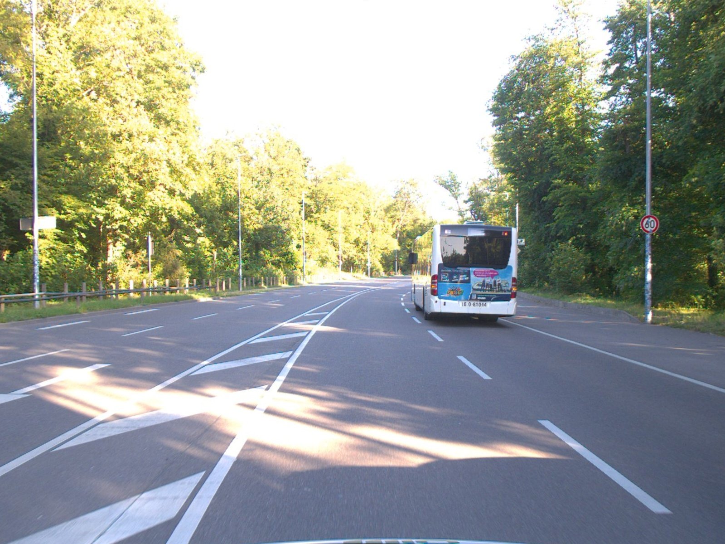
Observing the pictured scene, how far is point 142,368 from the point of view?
11.9m

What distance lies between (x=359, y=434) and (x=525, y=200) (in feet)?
137

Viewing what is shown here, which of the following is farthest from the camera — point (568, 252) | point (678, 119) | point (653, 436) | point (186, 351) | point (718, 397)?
point (568, 252)

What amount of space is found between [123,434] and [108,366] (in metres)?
5.45

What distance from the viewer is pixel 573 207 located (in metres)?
45.2

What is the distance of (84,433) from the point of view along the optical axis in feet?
23.3

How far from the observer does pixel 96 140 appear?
105 feet

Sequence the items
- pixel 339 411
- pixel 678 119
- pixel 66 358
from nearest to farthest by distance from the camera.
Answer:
pixel 339 411 < pixel 66 358 < pixel 678 119

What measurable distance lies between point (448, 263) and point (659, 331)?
658 cm

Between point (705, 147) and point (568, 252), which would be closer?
point (705, 147)

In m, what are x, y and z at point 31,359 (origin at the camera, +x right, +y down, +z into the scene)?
(-5.93, 1.50, 13.10)

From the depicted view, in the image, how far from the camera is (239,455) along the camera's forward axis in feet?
20.4

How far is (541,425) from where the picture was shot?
7.64 m

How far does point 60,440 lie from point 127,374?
451cm

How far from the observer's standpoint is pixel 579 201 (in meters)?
42.5

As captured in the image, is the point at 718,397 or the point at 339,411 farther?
the point at 718,397

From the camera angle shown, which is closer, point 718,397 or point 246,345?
point 718,397

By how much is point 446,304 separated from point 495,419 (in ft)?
41.6

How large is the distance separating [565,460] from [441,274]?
14418mm

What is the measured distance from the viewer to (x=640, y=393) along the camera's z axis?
994 centimetres

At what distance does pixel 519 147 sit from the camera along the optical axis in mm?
47492

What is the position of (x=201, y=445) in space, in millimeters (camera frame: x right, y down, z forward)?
(-1449, 1490, 6589)

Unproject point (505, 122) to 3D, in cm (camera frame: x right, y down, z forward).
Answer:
(964, -958, 4904)
